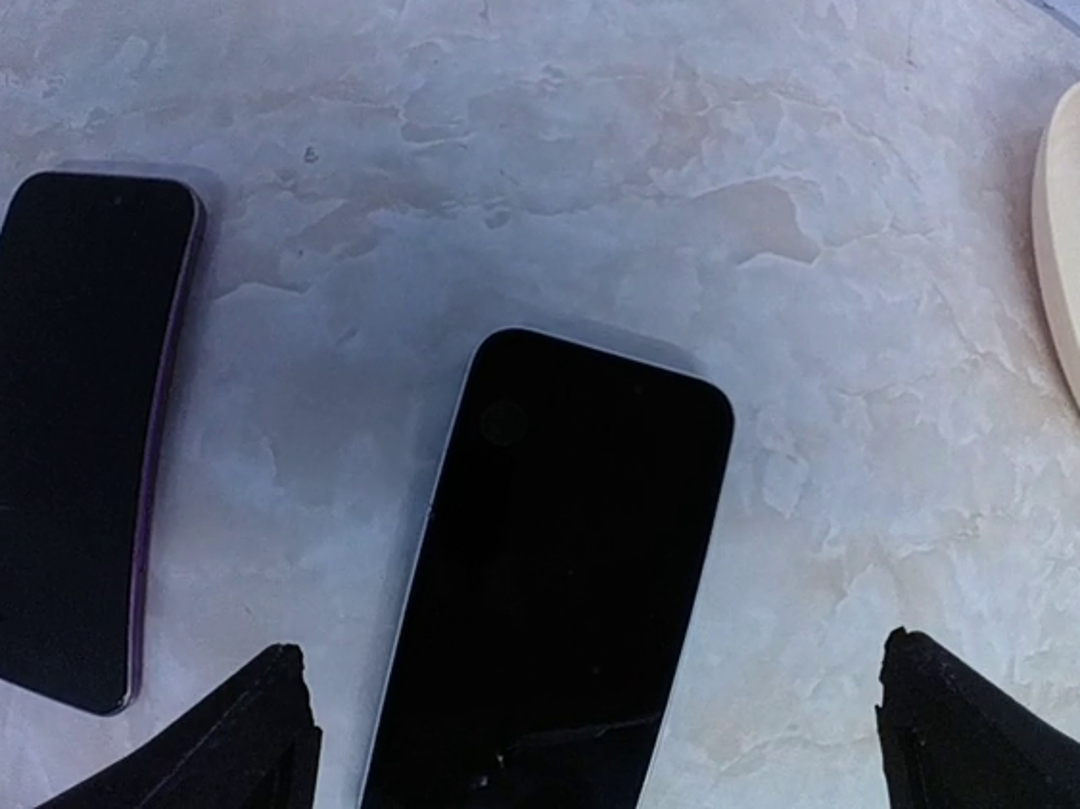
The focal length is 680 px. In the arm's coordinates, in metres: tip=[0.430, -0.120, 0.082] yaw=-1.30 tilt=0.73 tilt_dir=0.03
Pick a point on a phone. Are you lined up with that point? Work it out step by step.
Phone: pixel (570, 520)
Going straight down, the gripper lands at: (540, 624)
Error right in the image ≈ 0.008 m
Error up in the image ≈ 0.026 m
Image right, in the arm's axes = (cos(yaw), sin(yaw)) = (cos(-1.30), sin(-1.30)) = (0.267, -0.964)
Image up, in the arm's axes = (-sin(yaw), cos(yaw)) = (0.964, 0.267)
Move = error right × image right + error up × image up = 0.008 × (0.267, -0.964) + 0.026 × (0.964, 0.267) = (0.027, -0.001) m
Goal = tip + move = (0.430, -0.120) + (0.027, -0.001) = (0.457, -0.121) m
Distance to move = √(0.027² + (-0.001)²) = 0.027 m
Lined up (within 0.02 m)? 0.027 ≥ 0.02, so no
